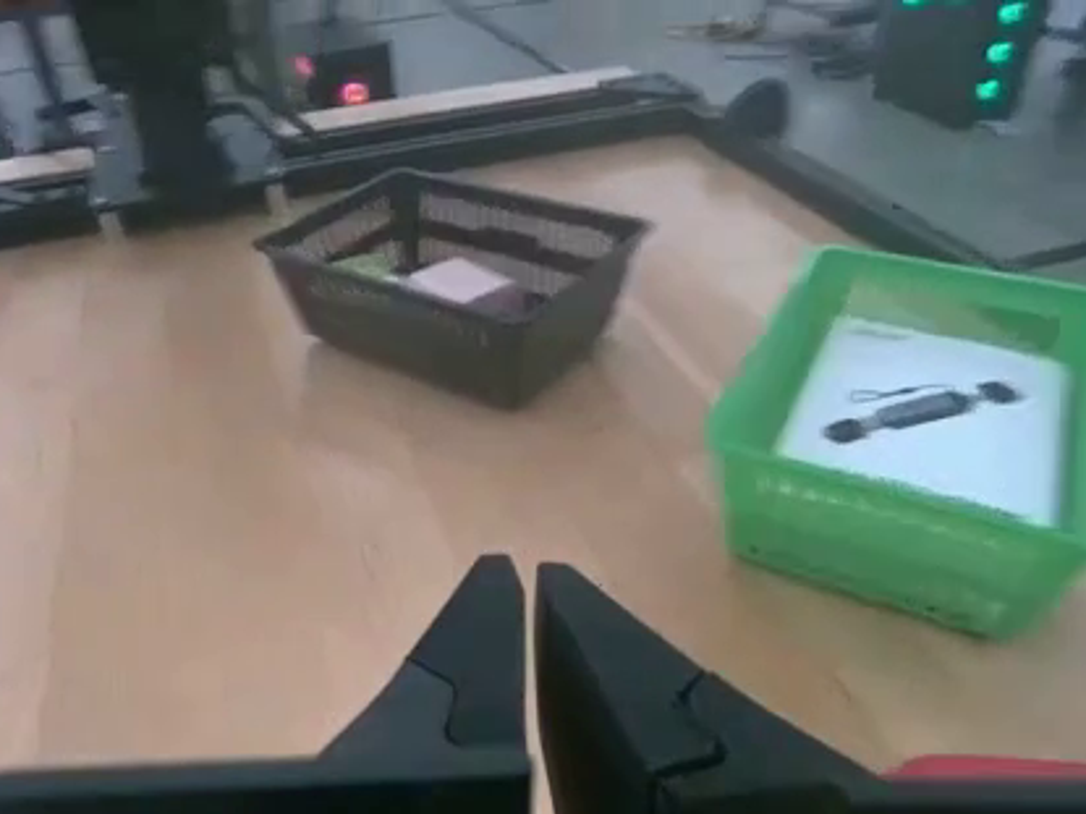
1. Would you mind estimating how wide the black basket at (417, 218) is?
[A] 10.7 cm
[B] 16.6 cm
[C] 25.9 cm
[D] 6.9 cm
[B]
2. Need depth of the black basket at (417, 218) from the camera.
[A] 93.0 cm
[B] 23.7 cm
[C] 46.9 cm
[D] 11.9 cm
[C]
3. How far is the green bin at (930, 553) from me, looking through this camera?
[A] 25.3 cm
[B] 36.9 cm
[A]
4. Roughly how far is the black basket at (417, 218) from the green bin at (930, 553) in the actual scene?
[A] 14.8 cm
[B] 21.7 cm
[C] 31.8 cm
[D] 46.6 cm
[C]
